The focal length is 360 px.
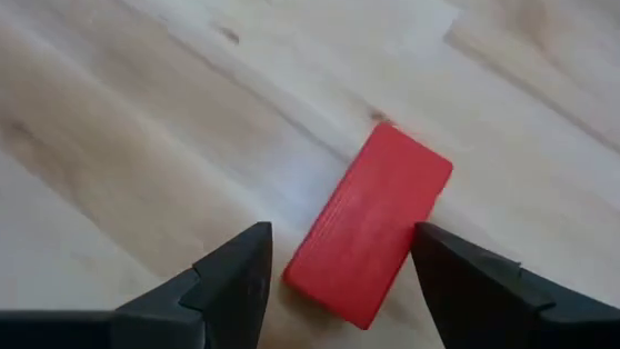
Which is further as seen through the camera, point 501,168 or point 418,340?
point 501,168

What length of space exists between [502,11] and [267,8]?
4.43 inches

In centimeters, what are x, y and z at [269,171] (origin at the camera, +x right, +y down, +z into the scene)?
(-1.6, -0.1, 14.3)

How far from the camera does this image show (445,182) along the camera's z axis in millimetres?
114

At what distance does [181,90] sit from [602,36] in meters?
0.198

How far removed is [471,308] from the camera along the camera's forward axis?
7.5 cm

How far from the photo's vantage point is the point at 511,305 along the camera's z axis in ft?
0.206

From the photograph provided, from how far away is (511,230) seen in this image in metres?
0.142

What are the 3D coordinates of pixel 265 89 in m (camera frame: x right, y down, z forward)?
(-0.019, -0.036, 0.153)

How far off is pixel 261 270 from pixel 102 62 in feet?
0.391

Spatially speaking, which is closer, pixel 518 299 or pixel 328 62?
pixel 518 299

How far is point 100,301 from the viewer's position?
126 millimetres

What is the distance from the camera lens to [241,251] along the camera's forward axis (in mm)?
84

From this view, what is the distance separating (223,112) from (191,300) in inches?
3.92

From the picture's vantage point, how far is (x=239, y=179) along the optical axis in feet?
0.463

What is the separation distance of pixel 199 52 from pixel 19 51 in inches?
2.91

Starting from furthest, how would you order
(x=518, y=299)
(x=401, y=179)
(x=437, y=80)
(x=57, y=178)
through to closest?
(x=437, y=80) > (x=57, y=178) > (x=401, y=179) > (x=518, y=299)

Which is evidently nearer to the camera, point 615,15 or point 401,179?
point 401,179

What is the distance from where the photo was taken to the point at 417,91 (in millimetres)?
157

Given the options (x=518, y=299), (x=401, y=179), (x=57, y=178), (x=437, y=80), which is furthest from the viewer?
(x=437, y=80)

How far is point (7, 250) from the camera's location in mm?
129

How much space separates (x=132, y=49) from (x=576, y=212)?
197 millimetres

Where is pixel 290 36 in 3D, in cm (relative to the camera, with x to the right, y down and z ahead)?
(-0.9, -6.1, 16.1)
